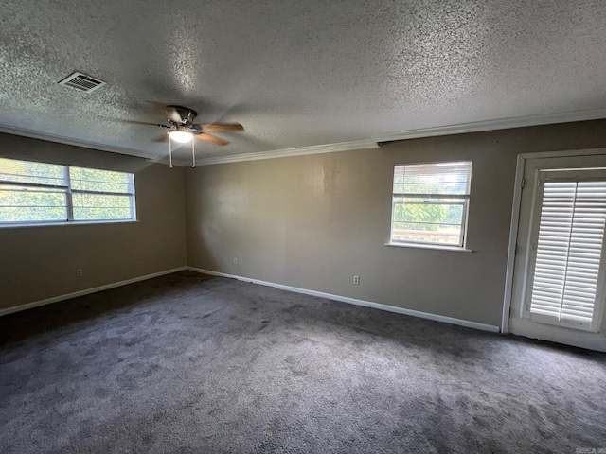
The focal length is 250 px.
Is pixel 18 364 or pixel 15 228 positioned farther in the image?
pixel 15 228

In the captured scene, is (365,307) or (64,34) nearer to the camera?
(64,34)

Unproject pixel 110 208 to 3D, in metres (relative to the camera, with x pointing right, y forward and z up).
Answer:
(-3.31, 4.32, 0.32)

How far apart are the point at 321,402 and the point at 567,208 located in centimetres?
307

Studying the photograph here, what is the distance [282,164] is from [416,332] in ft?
10.3

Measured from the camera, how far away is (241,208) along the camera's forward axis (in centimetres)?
476

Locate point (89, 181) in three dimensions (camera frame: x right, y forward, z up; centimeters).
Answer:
(-343, 404, 74)

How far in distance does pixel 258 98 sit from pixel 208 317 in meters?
2.65

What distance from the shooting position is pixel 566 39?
54.4 inches

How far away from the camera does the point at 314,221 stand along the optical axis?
13.2ft

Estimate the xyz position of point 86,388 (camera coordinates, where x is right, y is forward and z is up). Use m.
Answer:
(-1.70, 1.98, -1.27)

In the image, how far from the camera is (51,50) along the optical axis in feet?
4.99

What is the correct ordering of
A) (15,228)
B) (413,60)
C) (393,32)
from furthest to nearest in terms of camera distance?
(15,228) → (413,60) → (393,32)

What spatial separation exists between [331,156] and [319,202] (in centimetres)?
73

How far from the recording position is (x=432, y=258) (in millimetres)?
3244

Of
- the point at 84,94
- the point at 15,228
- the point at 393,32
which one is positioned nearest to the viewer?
the point at 393,32

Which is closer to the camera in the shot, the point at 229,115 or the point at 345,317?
the point at 229,115

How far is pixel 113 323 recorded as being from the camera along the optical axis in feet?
9.99

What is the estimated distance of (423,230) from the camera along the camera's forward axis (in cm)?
334

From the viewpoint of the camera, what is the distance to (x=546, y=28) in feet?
4.29

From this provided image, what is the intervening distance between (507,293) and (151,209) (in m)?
5.75

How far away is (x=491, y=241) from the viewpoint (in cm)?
293

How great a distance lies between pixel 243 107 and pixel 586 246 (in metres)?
3.66
